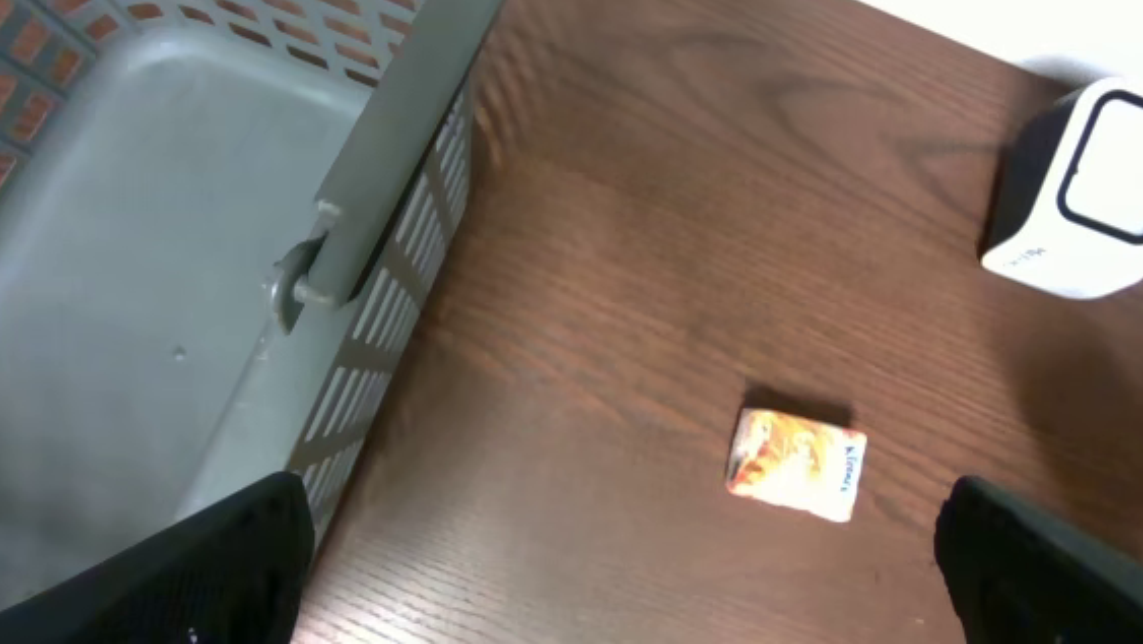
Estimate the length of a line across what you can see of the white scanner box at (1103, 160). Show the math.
Real size ≈ 13.5 cm
Edges: (1047, 289), (1134, 90)
Size in pixels = √((1134 - 1047)² + (289 - 90)²) = 217 px
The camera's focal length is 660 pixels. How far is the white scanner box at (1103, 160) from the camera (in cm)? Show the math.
Depth = focal length · real size / size in pixels = 660 · 13.5 / 217 = 41.1 cm
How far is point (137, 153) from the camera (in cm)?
39.4
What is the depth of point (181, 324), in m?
0.378
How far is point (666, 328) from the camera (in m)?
0.432
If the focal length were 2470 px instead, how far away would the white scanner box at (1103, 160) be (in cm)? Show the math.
Depth = focal length · real size / size in pixels = 2470 · 13.5 / 217 = 153.7 cm
